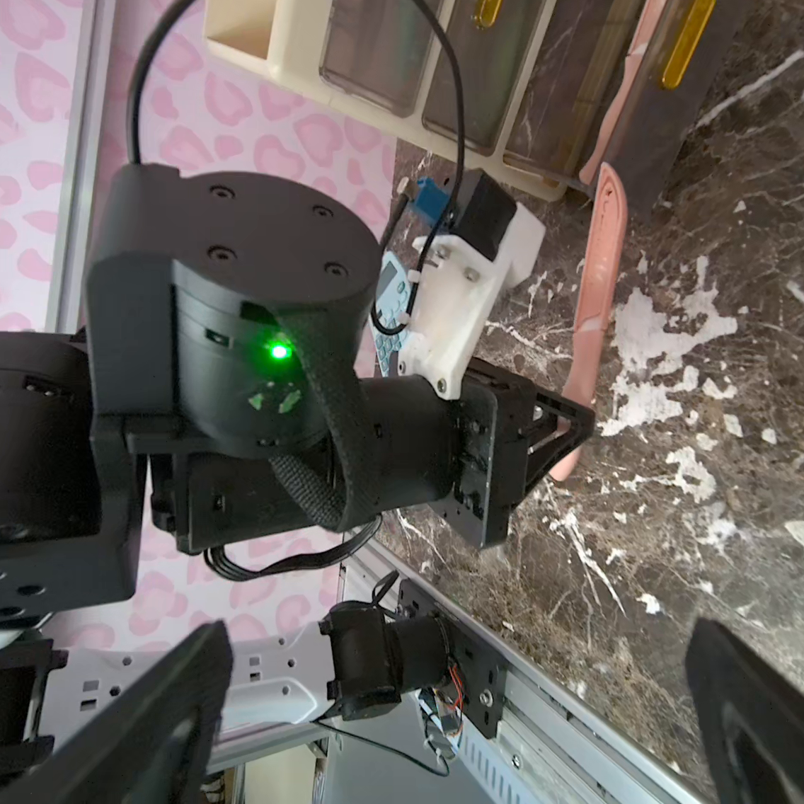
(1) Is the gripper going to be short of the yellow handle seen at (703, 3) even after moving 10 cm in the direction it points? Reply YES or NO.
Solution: YES
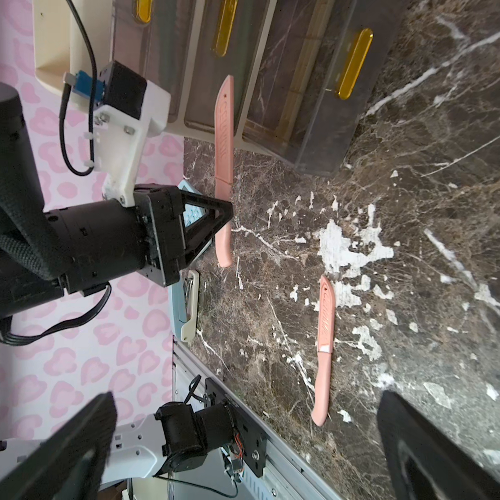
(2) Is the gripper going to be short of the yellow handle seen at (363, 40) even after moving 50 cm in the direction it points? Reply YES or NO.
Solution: NO
